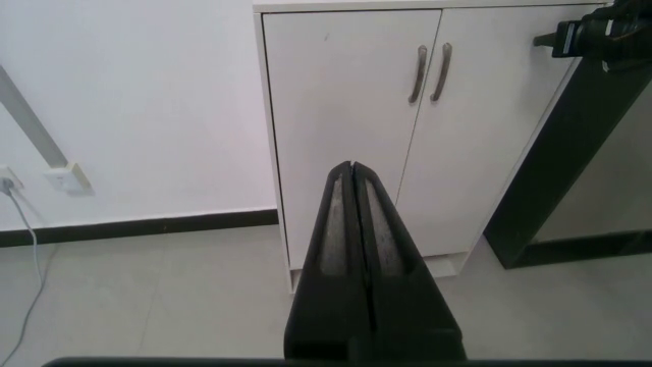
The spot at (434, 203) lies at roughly 0.743 m from the camera.
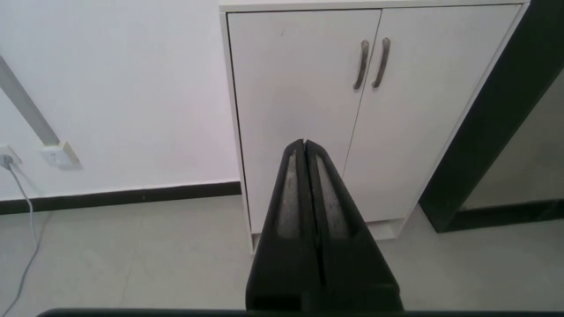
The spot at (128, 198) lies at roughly 1.065 m from the camera.
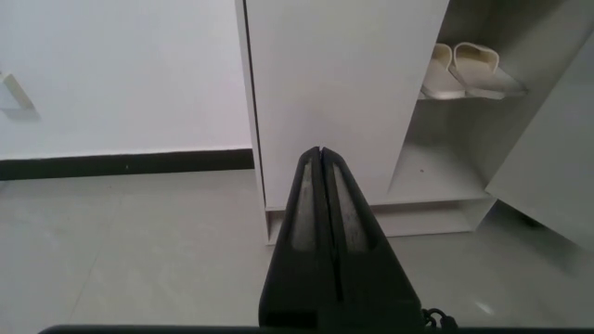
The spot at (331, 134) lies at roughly 0.478 m from the camera.
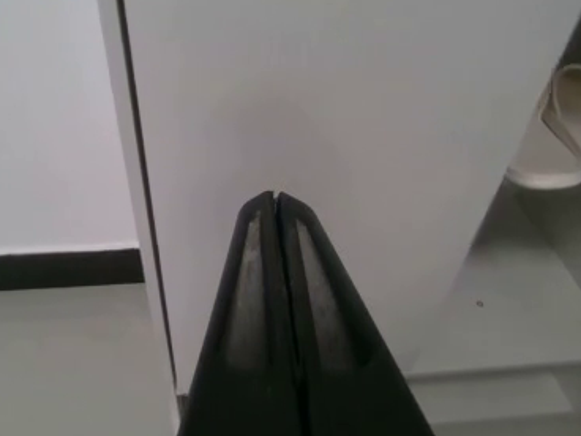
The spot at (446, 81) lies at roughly 0.300 m from the camera.
